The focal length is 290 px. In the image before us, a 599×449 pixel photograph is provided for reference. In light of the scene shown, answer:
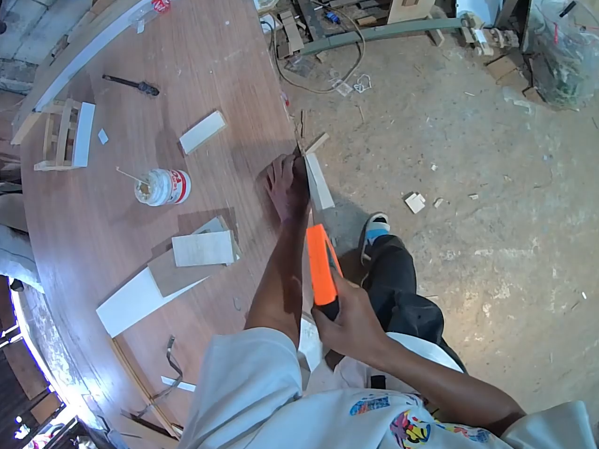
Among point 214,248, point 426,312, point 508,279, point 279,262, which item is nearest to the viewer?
point 279,262

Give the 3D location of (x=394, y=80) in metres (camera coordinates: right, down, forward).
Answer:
(0.438, -0.719, 1.245)

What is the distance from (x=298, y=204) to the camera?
552mm

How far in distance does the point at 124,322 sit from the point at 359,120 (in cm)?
126.5

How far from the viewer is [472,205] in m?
1.23

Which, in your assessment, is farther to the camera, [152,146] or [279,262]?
[152,146]

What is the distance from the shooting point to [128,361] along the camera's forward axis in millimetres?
766

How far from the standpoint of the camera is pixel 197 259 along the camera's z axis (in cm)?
61.5

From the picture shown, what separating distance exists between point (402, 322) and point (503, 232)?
1.13 m

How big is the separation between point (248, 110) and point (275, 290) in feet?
1.38

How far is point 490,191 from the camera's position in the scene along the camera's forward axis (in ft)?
3.94

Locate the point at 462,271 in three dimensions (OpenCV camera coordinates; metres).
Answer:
(0.816, 0.229, 1.275)

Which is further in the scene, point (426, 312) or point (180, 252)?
point (180, 252)

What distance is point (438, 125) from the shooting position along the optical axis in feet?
4.03

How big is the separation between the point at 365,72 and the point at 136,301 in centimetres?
134.7

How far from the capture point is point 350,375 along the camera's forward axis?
445 millimetres

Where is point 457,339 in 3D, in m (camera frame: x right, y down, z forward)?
(0.843, 0.615, 1.305)

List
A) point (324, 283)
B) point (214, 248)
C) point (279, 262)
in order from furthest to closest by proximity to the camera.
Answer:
point (214, 248), point (279, 262), point (324, 283)

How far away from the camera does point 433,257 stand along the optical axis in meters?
1.29

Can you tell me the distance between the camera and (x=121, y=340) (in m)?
0.76

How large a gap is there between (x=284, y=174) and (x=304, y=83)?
99.8cm

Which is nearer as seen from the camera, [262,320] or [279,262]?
[262,320]

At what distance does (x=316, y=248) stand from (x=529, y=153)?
1.47 metres
